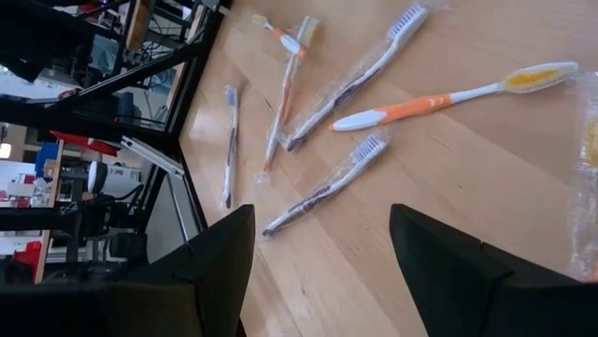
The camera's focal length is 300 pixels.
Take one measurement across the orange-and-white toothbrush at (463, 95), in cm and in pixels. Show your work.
Physical size ~ 17.7 cm
Edge pixels: (330, 129), (578, 67)
Apparent size = sqrt((578 - 330)**2 + (129 - 67)**2) = 256 px
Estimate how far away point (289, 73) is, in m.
0.347
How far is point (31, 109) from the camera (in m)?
0.529
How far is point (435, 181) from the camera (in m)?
0.209
